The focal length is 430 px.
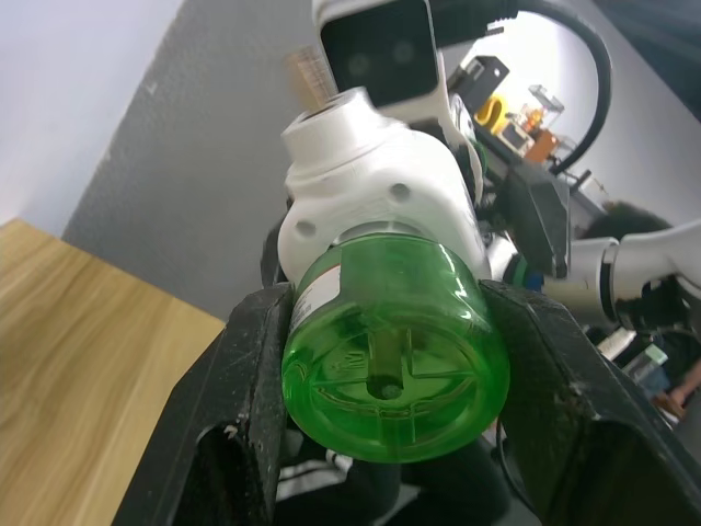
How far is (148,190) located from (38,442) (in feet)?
1.533

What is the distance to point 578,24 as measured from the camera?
16.8cm

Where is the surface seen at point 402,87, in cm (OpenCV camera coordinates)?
(2.2, -6.7, 17.0)

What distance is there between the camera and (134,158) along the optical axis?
2.248 feet

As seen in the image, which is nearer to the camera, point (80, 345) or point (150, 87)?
point (80, 345)

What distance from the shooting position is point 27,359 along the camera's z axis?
0.374m

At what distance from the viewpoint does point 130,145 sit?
67.4cm

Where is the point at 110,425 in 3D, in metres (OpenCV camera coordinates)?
(-0.204, 0.143, 0.371)

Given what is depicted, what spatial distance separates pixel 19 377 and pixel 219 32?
1.567 feet

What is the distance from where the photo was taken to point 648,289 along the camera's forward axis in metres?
0.272

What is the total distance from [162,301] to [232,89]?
0.317m

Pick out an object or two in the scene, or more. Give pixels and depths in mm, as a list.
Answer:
- green bottle (392, 356): 78 mm

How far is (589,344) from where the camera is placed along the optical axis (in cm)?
6.7

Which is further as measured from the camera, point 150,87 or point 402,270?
point 150,87

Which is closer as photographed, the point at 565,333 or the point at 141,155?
the point at 565,333

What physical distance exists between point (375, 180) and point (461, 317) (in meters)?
0.047

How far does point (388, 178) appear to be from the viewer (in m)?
0.107

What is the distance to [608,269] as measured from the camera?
28.9 cm
